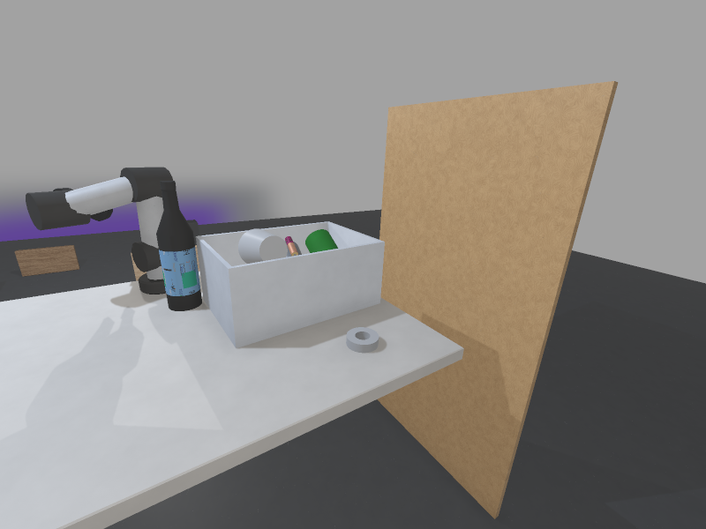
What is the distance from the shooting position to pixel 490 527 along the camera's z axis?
3.622 feet

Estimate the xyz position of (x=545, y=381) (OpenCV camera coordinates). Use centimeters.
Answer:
(108.2, 65.6, 183.3)

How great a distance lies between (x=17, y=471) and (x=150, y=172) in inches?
24.18

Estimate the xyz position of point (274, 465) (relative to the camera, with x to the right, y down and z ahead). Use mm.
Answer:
(-312, 793, 1289)

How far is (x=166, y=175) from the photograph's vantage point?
0.808 meters

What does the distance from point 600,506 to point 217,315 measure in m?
1.496

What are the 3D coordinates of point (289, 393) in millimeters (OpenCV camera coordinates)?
(-106, 213, 539)

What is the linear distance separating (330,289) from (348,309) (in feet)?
0.273

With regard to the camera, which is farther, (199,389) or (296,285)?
(296,285)

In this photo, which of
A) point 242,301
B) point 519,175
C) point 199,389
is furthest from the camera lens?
point 519,175

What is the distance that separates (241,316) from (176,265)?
0.238 metres

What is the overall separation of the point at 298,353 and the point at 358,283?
0.770ft

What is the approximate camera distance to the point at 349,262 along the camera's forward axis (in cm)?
76.1

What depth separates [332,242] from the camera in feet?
2.624

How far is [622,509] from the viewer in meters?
1.180

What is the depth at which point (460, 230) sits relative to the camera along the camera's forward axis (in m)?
1.061

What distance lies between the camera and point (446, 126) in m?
1.044

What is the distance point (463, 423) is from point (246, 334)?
91.8cm

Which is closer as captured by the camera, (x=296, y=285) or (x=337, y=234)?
(x=296, y=285)

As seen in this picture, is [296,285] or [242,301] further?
[296,285]

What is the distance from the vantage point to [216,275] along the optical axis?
26.73 inches

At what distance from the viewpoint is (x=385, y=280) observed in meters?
1.438

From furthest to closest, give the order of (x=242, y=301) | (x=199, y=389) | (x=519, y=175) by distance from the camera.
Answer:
(x=519, y=175) → (x=242, y=301) → (x=199, y=389)
